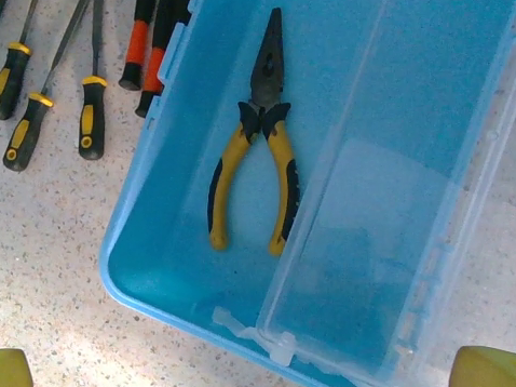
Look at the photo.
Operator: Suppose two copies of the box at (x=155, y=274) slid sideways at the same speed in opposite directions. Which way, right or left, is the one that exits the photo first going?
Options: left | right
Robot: left
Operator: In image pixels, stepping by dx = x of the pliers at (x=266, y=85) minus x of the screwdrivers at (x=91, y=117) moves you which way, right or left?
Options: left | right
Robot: right
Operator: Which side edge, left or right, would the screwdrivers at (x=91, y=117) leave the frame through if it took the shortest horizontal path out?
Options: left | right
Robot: left
